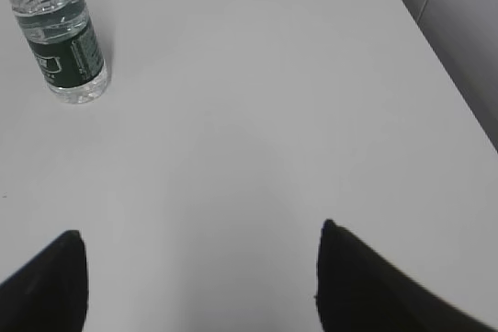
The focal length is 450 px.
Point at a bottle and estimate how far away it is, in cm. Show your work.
Position in the image: (58, 33)
Opposite edges: (24, 36), (89, 14)
Apparent span = √((89 − 24)² + (36 − 14)²) = 69 px
Real span ≈ 5.8 cm
Distance = focal length × real span / apparent span = 450 × 5.8 / 69 = 37.8 cm
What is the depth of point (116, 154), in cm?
41.1
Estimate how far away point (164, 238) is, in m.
0.362
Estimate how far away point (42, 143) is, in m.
0.422
